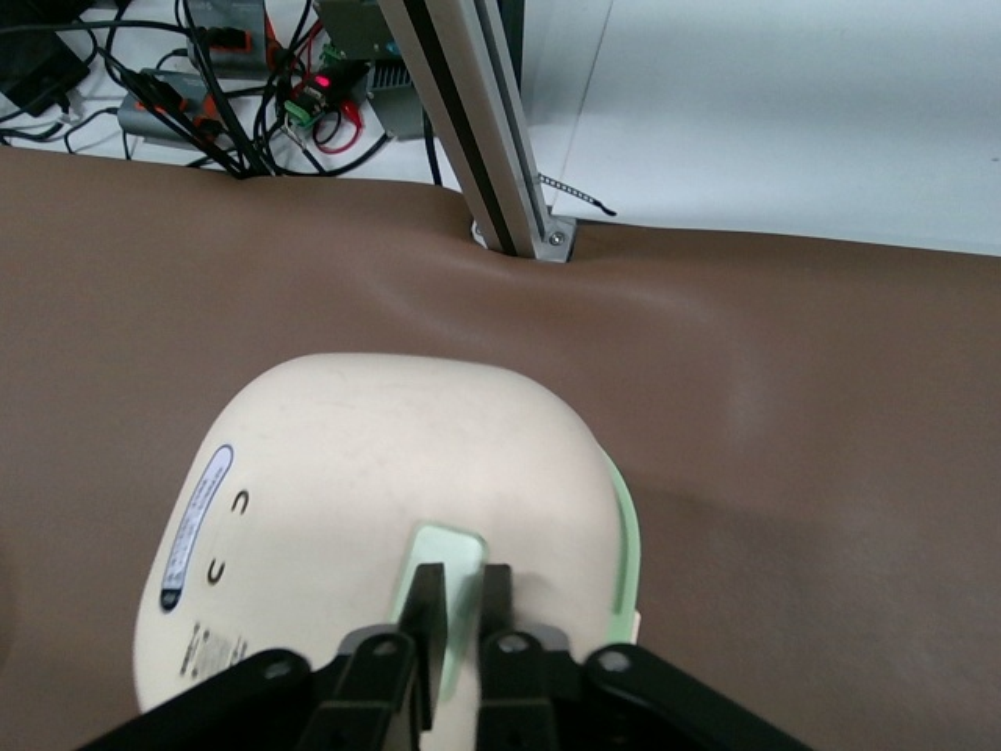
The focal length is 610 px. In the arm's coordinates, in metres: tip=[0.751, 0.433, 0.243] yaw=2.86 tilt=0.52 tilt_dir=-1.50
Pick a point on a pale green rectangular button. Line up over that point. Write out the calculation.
Pale green rectangular button: at (446, 551)
Going straight down, the gripper lands at: (478, 584)
Offset right in the image ≈ -0.011 m
Offset up in the image ≈ 0.009 m
Image right, in the arm's axes = (cos(yaw), sin(yaw)) = (cos(2.86), sin(2.86)) = (-0.961, 0.278)
Image up, in the arm's axes = (-sin(yaw), cos(yaw)) = (-0.278, -0.961)
Move = offset right * image right + offset up * image up = -0.011 * (-0.961, 0.278) + 0.009 * (-0.278, -0.961) = (0.008, -0.012) m
New position = tip + move = (0.751, 0.433) + (0.008, -0.012) = (0.759, 0.421) m
Distance to move = sqrt(0.008^2 + (-0.012)^2) = 0.014 m
Lined up before moving (within 0.02 m)? 0.014 < 0.02, so yes
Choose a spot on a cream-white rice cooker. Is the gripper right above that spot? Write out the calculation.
Cream-white rice cooker: at (362, 471)
Going straight down, the gripper lands at: (478, 584)
Offset right in the image ≈ -0.039 m
Offset up in the image ≈ 0.034 m
Image right, in the arm's axes = (cos(yaw), sin(yaw)) = (cos(2.86), sin(2.86)) = (-0.961, 0.278)
Image up, in the arm's axes = (-sin(yaw), cos(yaw)) = (-0.278, -0.961)
Move = offset right * image right + offset up * image up = -0.039 * (-0.961, 0.278) + 0.034 * (-0.278, -0.961) = (0.028, -0.044) m
New position = tip + move = (0.751, 0.433) + (0.028, -0.044) = (0.779, 0.389) m
Distance to move = sqrt(0.028^2 + (-0.044)^2) = 0.052 m
Lined up (within 0.02 m)? 0.052 >= 0.02, so no
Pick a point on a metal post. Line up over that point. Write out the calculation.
Metal post: at (487, 127)
Going straight down, the gripper lands at: (478, 584)
Offset right in the image ≈ -0.018 m
Offset up in the image ≈ 0.235 m
Image right, in the arm's axes = (cos(yaw), sin(yaw)) = (cos(2.86), sin(2.86)) = (-0.961, 0.278)
Image up, in the arm's axes = (-sin(yaw), cos(yaw)) = (-0.278, -0.961)
Move = offset right * image right + offset up * image up = -0.018 * (-0.961, 0.278) + 0.235 * (-0.278, -0.961) = (-0.048, -0.231) m
New position = tip + move = (0.751, 0.433) + (-0.048, -0.231) = (0.703, 0.202) m
Distance to move = sqrt((-0.048)^2 + (-0.231)^2) = 0.236 m
Lined up before moving (within 0.02 m)? 0.236 >= 0.02, so no
